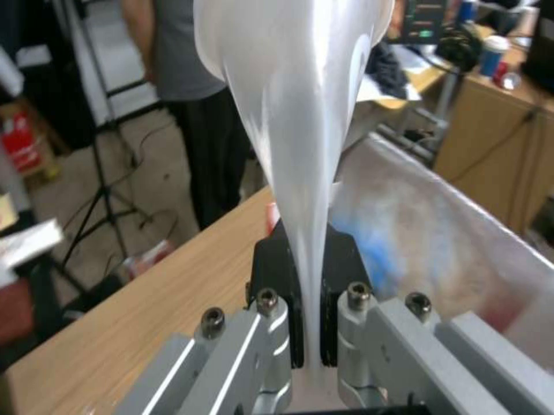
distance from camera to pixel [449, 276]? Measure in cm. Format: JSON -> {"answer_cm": 32.3}
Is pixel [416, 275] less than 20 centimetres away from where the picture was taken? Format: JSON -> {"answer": false}
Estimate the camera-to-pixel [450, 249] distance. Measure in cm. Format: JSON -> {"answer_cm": 32.8}
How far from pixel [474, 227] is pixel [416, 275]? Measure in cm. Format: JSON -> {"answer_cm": 7.5}
